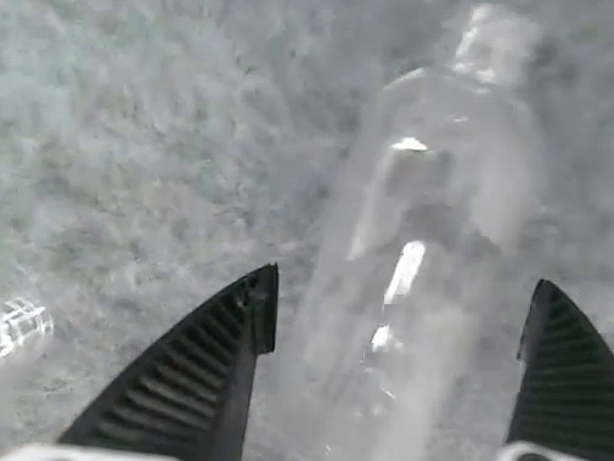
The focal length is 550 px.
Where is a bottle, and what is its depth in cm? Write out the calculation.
Position in the image: (438, 194)
Opposite edges: (331, 213), (495, 274)
Apparent size = √((495 - 331)² + (274 - 213)²) = 175 px
Real size ≈ 5.3 cm
Depth = focal length · real size / apparent size = 550 · 5.3 / 175 = 16.7 cm
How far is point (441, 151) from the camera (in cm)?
15.3
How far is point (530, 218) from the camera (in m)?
0.160
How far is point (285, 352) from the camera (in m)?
0.171
